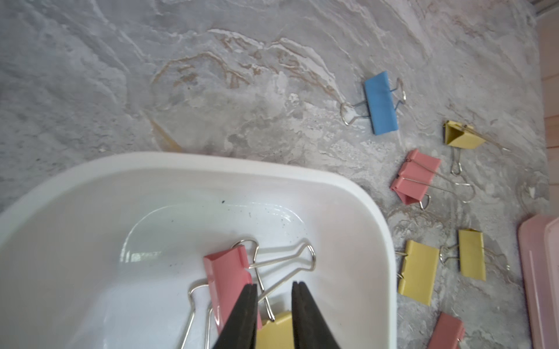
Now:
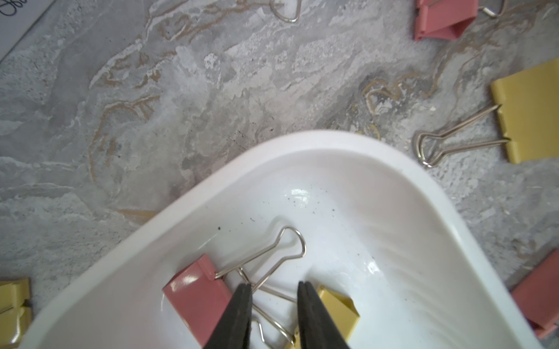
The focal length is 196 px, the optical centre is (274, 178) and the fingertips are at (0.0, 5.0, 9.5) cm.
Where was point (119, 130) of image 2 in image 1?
[204, 74]
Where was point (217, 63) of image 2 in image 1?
[296, 102]
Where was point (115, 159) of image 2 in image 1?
[184, 87]
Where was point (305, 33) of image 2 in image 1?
[348, 135]
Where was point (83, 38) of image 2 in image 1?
[230, 5]
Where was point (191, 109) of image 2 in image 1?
[262, 110]
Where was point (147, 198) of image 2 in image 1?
[184, 134]
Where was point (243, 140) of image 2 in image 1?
[279, 158]
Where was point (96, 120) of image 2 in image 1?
[194, 51]
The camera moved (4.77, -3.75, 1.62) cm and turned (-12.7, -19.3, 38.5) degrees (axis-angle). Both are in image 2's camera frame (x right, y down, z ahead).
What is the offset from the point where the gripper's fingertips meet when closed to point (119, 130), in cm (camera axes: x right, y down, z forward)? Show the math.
Same point in image 1: (204, 74)
Lens distortion: small
With the camera's turn undone = (204, 74) rotated by (12.7, 19.3, -38.5) degrees = (202, 79)
Disparity in x = 202 − 119 = 83 px
Pixels from centre = 202 − 274 = -72 px
Depth = (focal length × move right − pixels from centre × move ahead) ÷ disparity = (196 × 4.77 − (-72) × 1.62) ÷ 83 = (934.92 − (-116.64)) ÷ 83 = 1051.56 ÷ 83 = 12.7 cm
Right of the camera ≈ -10.0 cm
Down from the camera ≈ -2.9 cm
From the fingertips = (right, down, depth) − fingertips = (-10.0, -2.9, 12.7) − (0.0, 5.0, 9.5) = (-10.0, -7.9, 3.2) cm
Between the fingers? no
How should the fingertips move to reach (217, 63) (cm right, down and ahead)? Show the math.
Same point in image 1: (296, 102)
Lens distortion: small
With the camera's turn undone = (296, 102) rotated by (12.7, 19.3, -38.5) degrees = (289, 23)
Disparity in x = 289 − 217 = 72 px
Pixels from centre = 289 − 274 = 15 px
Depth = (focal length × move right − pixels from centre × move ahead) ÷ disparity = (196 × 4.77 − 15 × 1.62) ÷ 72 = (934.92 − 24.3) ÷ 72 = 910.62 ÷ 72 = 12.6 cm
Right of the camera ≈ -3.7 cm
Down from the camera ≈ -6.9 cm
From the fingertips = (right, down, depth) − fingertips = (-3.7, -6.9, 12.6) − (0.0, 5.0, 9.5) = (-3.7, -11.9, 3.1) cm
Between the fingers? no
